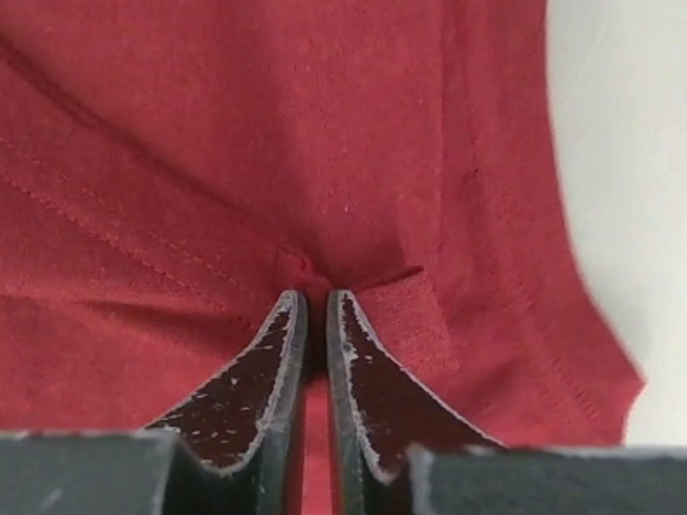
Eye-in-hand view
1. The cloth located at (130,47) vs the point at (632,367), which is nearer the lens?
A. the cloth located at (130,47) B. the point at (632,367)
A
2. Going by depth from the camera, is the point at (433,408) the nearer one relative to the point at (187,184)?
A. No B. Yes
B
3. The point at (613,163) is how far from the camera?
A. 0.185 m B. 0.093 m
A
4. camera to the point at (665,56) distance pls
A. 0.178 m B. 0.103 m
A
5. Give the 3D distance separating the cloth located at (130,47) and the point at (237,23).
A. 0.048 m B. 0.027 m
B
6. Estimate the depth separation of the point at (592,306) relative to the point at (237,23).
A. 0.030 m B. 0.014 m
A
